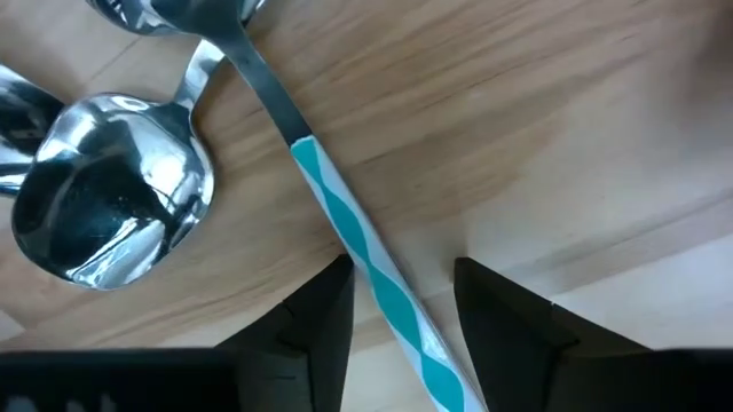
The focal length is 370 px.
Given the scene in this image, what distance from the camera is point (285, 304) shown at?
7.4 cm

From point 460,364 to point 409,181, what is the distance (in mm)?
64

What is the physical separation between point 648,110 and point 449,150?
0.04 meters

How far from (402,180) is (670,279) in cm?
8.2

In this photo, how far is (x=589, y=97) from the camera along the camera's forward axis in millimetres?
81

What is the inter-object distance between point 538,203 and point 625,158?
0.071 ft

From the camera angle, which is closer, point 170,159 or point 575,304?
point 170,159

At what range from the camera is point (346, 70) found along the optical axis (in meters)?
0.08

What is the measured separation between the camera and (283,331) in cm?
6.4

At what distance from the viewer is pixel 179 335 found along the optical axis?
0.12m

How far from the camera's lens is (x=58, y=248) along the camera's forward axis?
0.303 feet

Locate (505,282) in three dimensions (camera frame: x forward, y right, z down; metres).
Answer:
(0.087, 0.032, 0.017)

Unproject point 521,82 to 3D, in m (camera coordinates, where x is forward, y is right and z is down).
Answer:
(0.079, 0.032, -0.027)

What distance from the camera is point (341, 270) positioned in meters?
0.09

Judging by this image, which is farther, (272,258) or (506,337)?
(272,258)

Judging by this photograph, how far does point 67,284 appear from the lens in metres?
0.11

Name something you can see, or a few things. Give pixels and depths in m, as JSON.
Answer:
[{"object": "shiny silver spoon bowl", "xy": [115, 206], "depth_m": 0.090}, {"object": "silver-bowled spoon", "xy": [367, 246], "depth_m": 0.094}]
